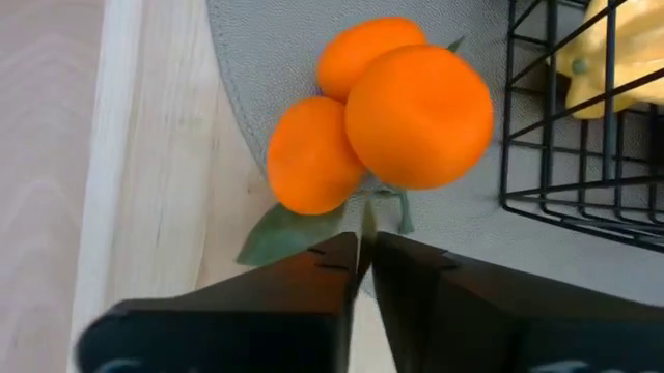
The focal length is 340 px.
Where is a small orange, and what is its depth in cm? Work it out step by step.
Position in the image: (388, 32)
Edge pixels: (318, 84), (408, 20)
Size in the image = √((408 - 318)² + (84 - 20)²) = 110 px
Physical size ≈ 4.2 cm
Distance from the camera = focal length × physical size / size in the image = 340 × 4.2 / 110 = 13.0 cm
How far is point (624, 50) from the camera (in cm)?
13.8
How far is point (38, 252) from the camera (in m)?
0.126
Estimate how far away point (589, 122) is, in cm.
19.4
